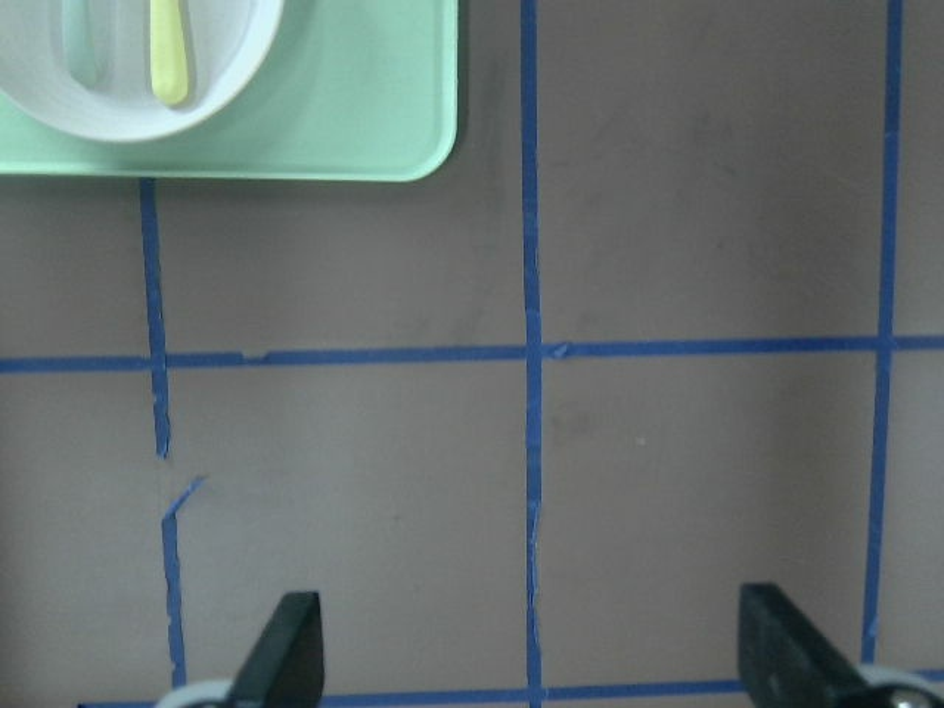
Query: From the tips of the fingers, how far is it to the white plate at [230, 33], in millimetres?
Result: ~394 mm
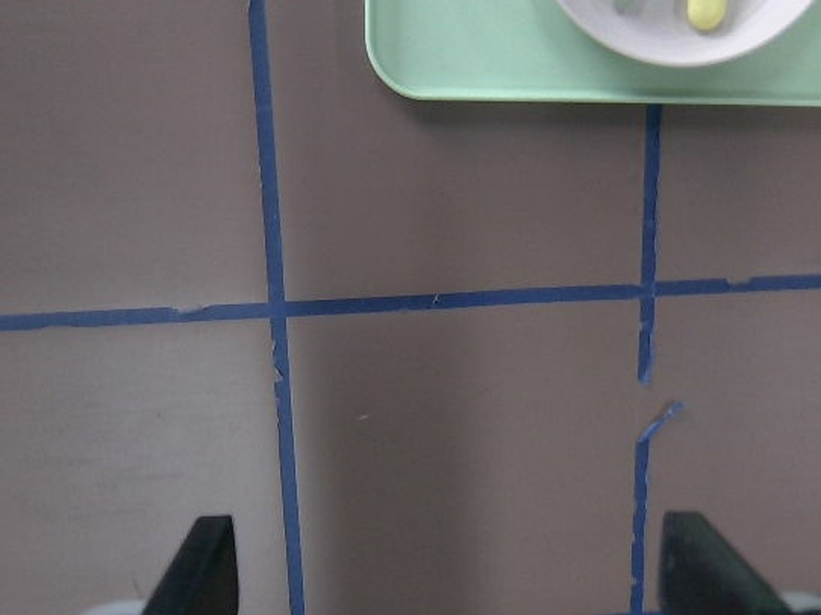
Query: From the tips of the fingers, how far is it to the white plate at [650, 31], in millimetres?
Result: ~388 mm
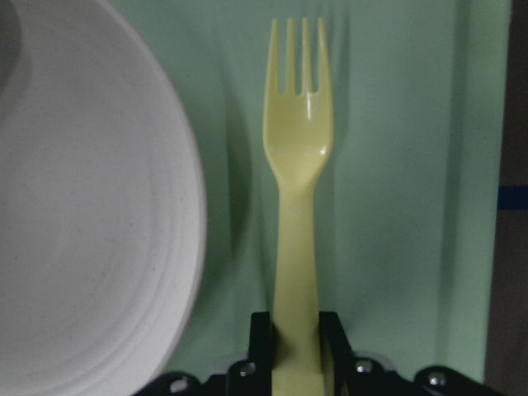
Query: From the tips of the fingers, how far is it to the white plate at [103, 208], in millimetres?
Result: ~95 mm
